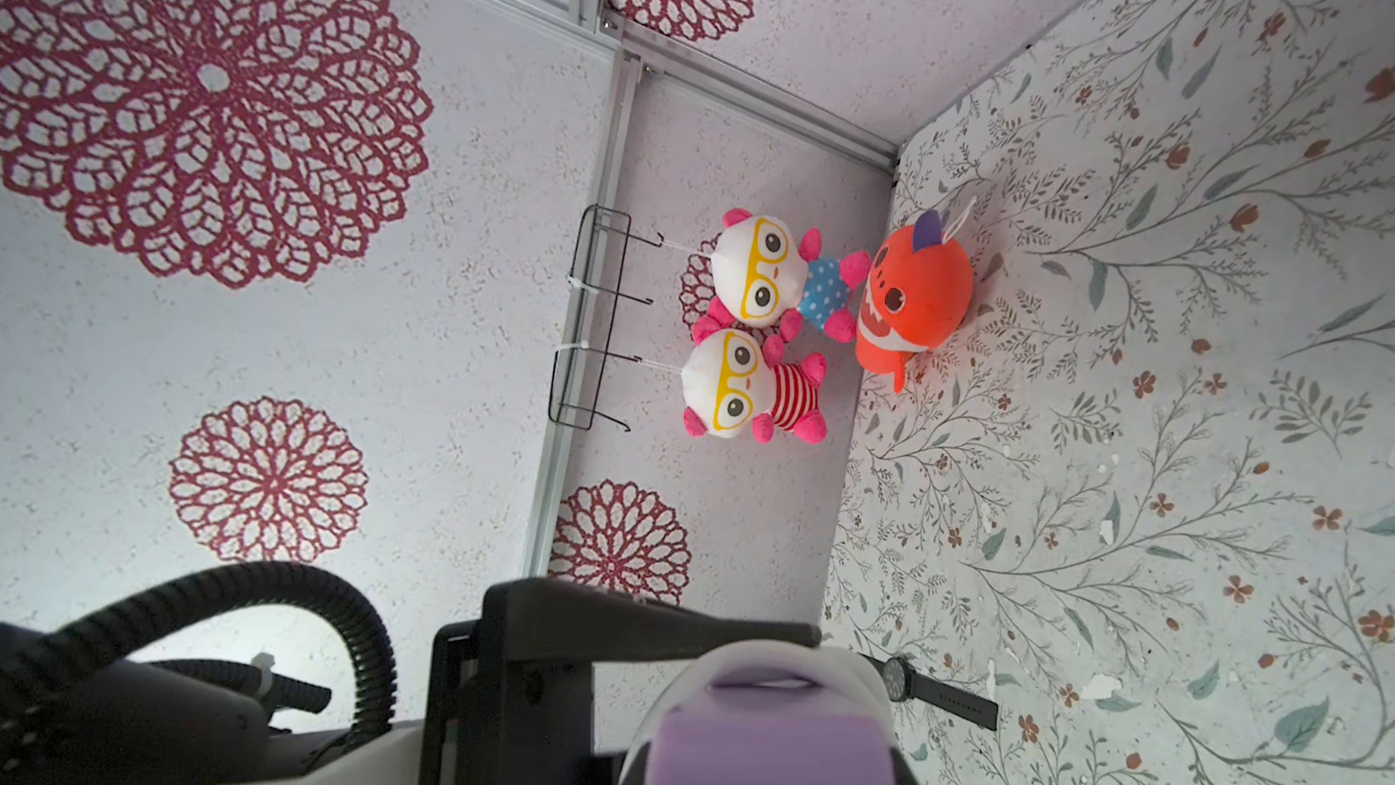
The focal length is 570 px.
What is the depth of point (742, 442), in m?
0.785
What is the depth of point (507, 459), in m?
0.680
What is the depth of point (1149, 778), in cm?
34.5
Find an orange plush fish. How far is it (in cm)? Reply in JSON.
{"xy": [922, 282], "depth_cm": 52.4}
